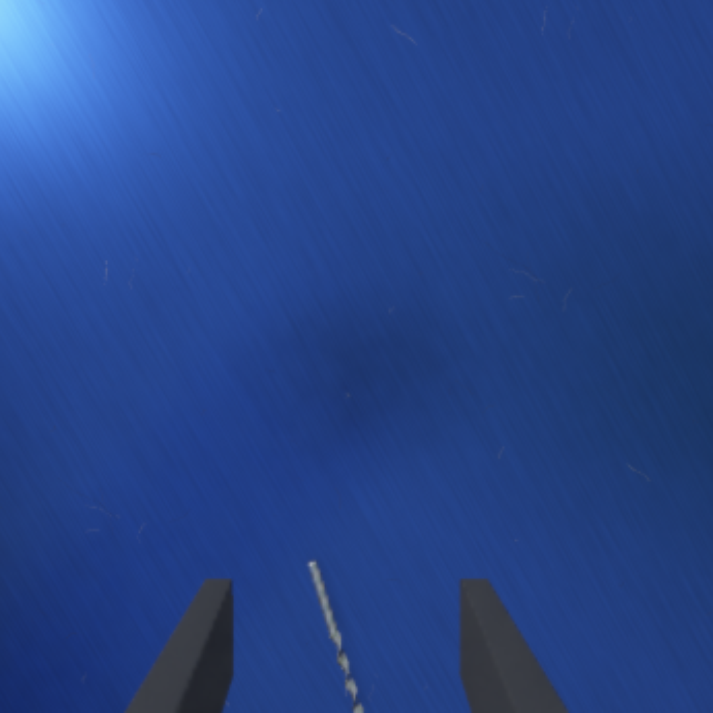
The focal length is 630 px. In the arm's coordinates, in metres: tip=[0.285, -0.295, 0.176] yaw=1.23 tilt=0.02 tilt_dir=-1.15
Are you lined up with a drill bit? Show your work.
Drill bit: at (333, 631)
Where the gripper would land: (351, 468)
Offset right in the image ≈ -0.008 m
Offset up in the image ≈ -0.065 m
Image right, in the arm's axes = (cos(yaw), sin(yaw)) = (cos(1.23), sin(1.23)) = (0.334, 0.942)
Image up, in the arm's axes = (-sin(yaw), cos(yaw)) = (-0.942, 0.334)
Move = offset right * image right + offset up * image up = -0.008 * (0.334, 0.942) + (-0.065) * (-0.942, 0.334) = (0.059, -0.029) m
Goal = tip + move = (0.285, -0.295) + (0.059, -0.029) = (0.344, -0.324) m
Distance to move = sqrt(0.059^2 + (-0.029)^2) = 0.066 m
Lined up (within 0.02 m)? 0.066 >= 0.02, so no
